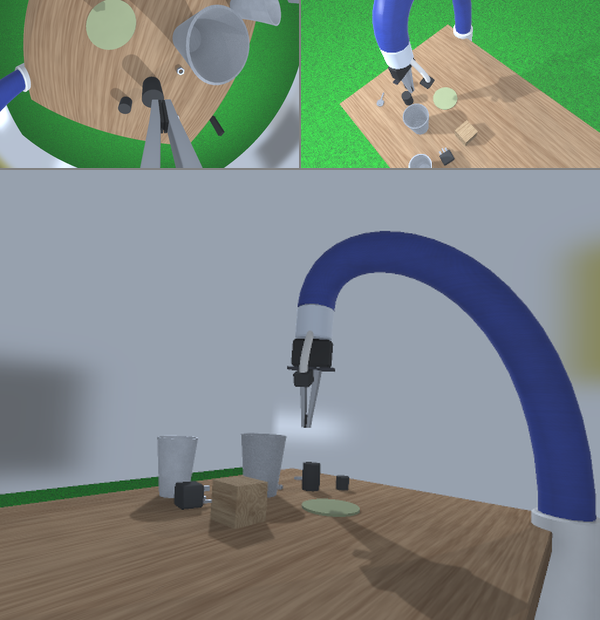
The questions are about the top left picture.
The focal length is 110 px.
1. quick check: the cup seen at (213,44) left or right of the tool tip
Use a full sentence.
The side of the gripper that the cup seen at (213,44) is on is the right.
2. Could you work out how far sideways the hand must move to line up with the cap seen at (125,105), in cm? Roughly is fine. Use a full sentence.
The arm's lateral step to align the jaws with the cap seen at (125,105) is 6 centimetres left.
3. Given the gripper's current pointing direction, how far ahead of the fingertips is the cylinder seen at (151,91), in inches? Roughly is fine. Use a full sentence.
Only counting the approach direction, the cylinder seen at (151,91) is forward of the fingertip plane by 3 inches.
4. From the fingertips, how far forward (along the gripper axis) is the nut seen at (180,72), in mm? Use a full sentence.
In the pointing direction, the distance still to close between the jaws and the nut seen at (180,72) is 119 millimetres.
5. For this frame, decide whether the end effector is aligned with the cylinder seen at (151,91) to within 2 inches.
yes
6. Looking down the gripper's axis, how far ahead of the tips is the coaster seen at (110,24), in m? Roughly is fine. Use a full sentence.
Looking down the gripper's axis, the fingertips are behind the coaster seen at (110,24) by 0.12 metres.
